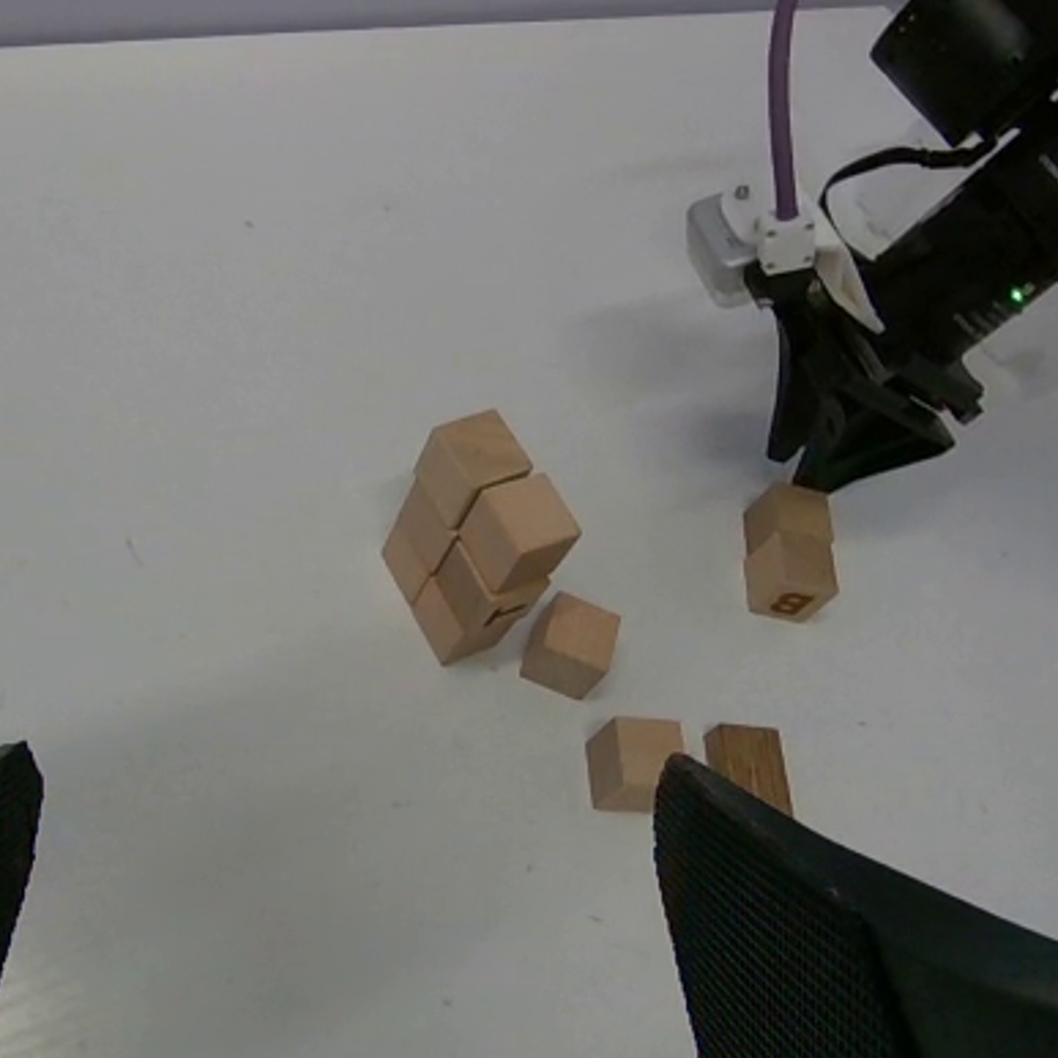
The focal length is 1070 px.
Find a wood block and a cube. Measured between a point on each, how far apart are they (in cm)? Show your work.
Wood block: at (570, 649), depth ~ 44.7 cm
Cube: at (523, 526), depth ~ 39.5 cm
Difference in the image plane ~ 5.3 cm
Depth difference = 44.7 - 39.5 = 5.2 cm
Distance = sqrt(difference in the image plane**2 + depth difference**2) = sqrt(5.3**2 + 5.2**2) = 7.4 cm
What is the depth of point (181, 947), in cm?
38.1
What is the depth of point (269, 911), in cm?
39.5
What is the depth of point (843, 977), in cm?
8.6
